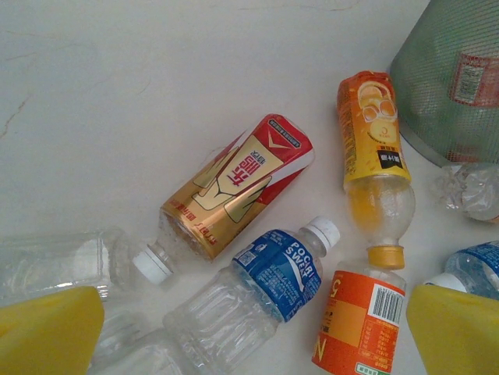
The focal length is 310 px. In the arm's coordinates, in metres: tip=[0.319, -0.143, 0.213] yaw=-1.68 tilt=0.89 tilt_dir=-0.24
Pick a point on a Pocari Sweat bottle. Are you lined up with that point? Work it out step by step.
Pocari Sweat bottle: pixel (214, 331)
Where the gripper would land if lowered vertically: (225, 317)
Gap right in the picture ≈ -0.007 m
Gap up in the picture ≈ -0.009 m
Picture right, in the arm's axes = (cos(yaw), sin(yaw)) = (cos(-1.68), sin(-1.68)) = (-0.109, -0.994)
Picture up, in the arm's axes = (-sin(yaw), cos(yaw)) = (0.994, -0.109)
Move = gap right × picture right + gap up × picture up = -0.007 × (-0.109, -0.994) + (-0.009) × (0.994, -0.109) = (-0.008, 0.008) m
Target = tip + move = (0.319, -0.143) + (-0.008, 0.008) = (0.311, -0.135) m
Distance to move = √((-0.008)² + 0.008²) = 0.011 m
Lined up (within 0.02 m)? 0.011 < 0.02, so yes
